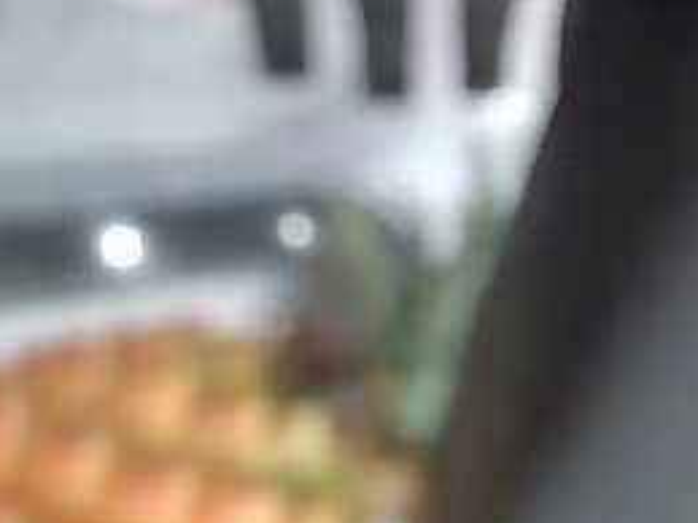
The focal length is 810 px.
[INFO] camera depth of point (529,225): 6 cm
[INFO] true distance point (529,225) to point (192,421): 9 cm
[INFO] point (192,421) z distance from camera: 14 cm
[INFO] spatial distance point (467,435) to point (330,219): 8 cm
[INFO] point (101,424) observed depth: 14 cm
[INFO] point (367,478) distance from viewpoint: 15 cm
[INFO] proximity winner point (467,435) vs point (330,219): point (467,435)
